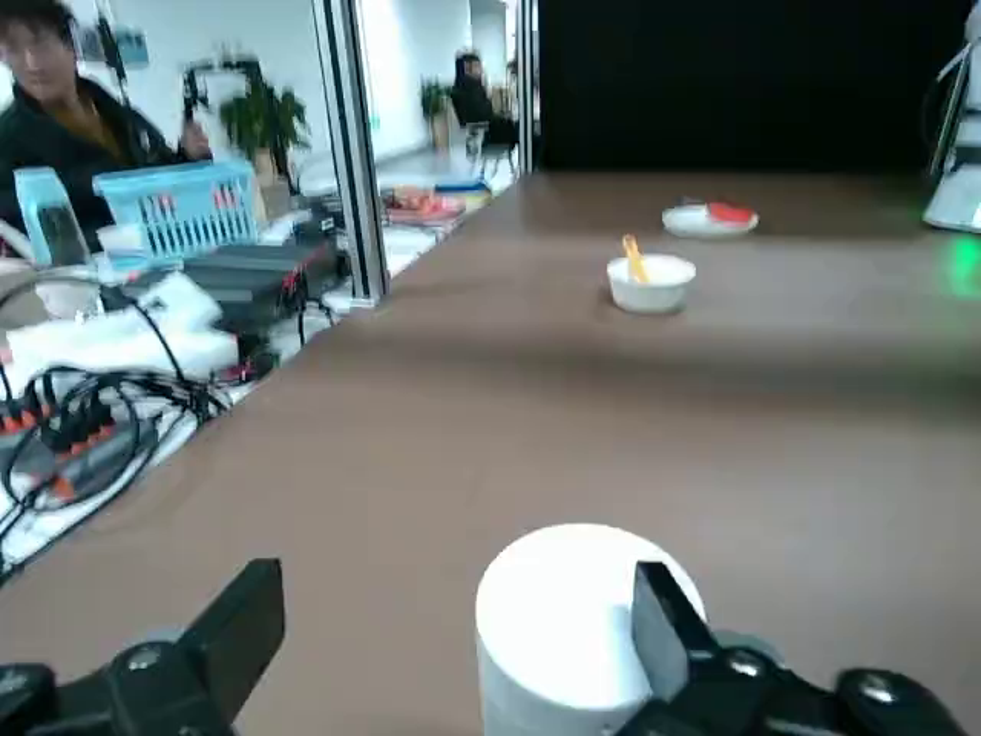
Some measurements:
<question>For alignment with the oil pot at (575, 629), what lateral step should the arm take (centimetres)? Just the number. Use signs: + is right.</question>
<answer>2.9</answer>
